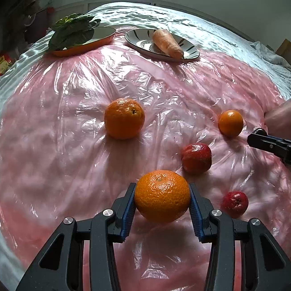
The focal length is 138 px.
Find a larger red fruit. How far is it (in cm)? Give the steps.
Pixel: (196, 158)
Opposite edges: (196, 143), (196, 175)
Apparent size = 175 - 143 = 32 px
Actual size ≈ 3.4 cm
Depth = focal length · actual size / apparent size = 138 · 3.4 / 32 = 14.7 cm
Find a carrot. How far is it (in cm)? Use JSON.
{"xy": [168, 43], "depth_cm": 21.6}
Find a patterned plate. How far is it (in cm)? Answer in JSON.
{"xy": [138, 41], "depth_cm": 26.2}
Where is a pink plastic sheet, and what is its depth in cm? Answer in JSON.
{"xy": [71, 134], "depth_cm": 12.3}
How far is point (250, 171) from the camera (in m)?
0.169
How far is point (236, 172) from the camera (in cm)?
16.4
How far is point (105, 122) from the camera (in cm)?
13.2
